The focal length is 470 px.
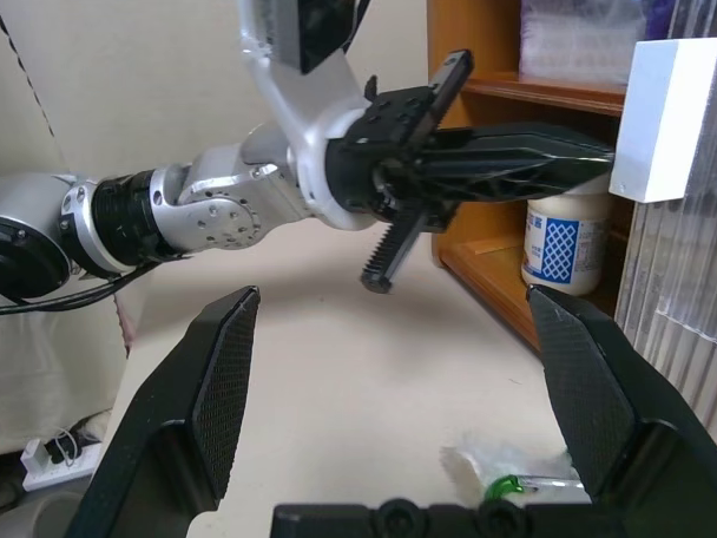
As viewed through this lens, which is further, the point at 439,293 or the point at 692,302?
the point at 439,293

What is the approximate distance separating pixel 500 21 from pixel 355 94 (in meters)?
0.172

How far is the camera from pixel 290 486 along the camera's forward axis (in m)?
0.234

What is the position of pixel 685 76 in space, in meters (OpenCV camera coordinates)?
(0.109, -0.065, 0.155)

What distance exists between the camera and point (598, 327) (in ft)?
0.273

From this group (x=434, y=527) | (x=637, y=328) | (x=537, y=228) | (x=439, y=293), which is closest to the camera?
(x=434, y=527)

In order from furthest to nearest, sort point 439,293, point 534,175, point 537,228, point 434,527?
point 439,293 → point 537,228 → point 534,175 → point 434,527

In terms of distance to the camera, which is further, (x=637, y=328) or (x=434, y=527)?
(x=637, y=328)

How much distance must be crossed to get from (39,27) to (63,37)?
39mm

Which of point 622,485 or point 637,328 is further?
point 637,328

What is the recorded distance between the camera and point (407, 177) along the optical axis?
19.2 cm

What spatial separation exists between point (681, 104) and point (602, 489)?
14.3 centimetres

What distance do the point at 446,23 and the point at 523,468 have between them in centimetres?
28.8

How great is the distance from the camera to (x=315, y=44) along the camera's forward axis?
0.193 meters

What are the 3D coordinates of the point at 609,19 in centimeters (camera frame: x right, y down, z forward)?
(13.2, -13.1, 24.4)

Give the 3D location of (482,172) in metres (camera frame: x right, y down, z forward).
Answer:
(0.046, -0.036, 0.172)

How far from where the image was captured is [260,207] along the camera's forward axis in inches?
10.39

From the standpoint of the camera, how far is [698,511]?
62 mm

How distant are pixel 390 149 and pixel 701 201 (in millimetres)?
116

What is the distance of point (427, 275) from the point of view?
1.345 feet

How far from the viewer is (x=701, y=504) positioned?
0.062 m

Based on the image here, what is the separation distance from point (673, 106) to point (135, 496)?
0.189 meters

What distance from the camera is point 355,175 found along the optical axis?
20.2cm
